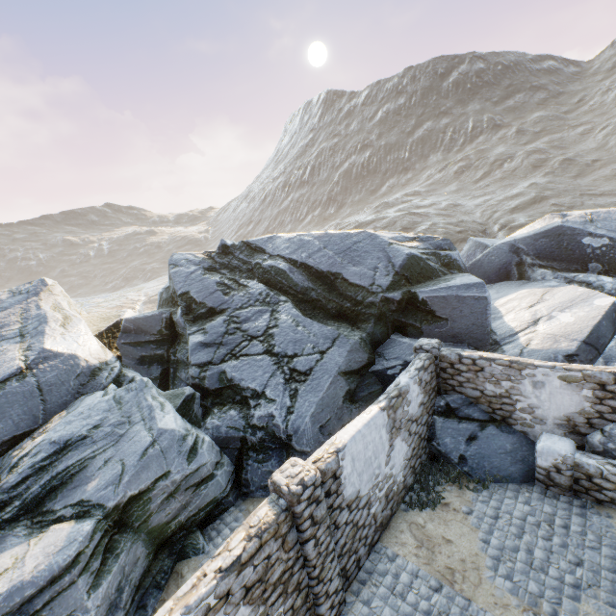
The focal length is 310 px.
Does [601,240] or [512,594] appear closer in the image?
[512,594]

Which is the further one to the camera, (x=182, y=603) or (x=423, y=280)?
(x=423, y=280)

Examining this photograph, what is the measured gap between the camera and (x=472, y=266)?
16766mm

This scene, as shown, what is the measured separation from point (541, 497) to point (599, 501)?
1109 mm

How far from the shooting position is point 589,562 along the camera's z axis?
239 inches

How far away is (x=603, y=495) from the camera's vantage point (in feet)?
23.0

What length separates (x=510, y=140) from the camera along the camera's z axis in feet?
184

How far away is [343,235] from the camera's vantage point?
14445mm

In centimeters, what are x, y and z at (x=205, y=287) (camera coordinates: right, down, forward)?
(-452, -91, 1358)

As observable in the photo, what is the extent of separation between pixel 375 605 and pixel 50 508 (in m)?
7.37

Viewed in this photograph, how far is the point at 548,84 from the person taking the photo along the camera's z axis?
6488 cm

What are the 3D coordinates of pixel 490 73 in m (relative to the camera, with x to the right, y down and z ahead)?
(41.75, -53.65, 70.50)

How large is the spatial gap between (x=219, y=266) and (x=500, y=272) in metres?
14.2

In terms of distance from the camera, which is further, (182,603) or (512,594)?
(512,594)

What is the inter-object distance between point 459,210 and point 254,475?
40.8 metres

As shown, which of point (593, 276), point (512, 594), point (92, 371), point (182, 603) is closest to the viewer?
point (182, 603)

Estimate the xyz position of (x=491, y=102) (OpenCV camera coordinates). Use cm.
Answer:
(4000, -4483, 6719)

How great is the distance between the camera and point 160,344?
14820mm

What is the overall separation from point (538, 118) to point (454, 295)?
68.9 m

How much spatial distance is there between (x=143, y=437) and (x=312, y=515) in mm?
5085

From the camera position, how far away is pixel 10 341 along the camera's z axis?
1136 cm

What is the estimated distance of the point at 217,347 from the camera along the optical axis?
11203mm

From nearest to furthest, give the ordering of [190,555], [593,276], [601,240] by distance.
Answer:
[190,555] → [593,276] → [601,240]
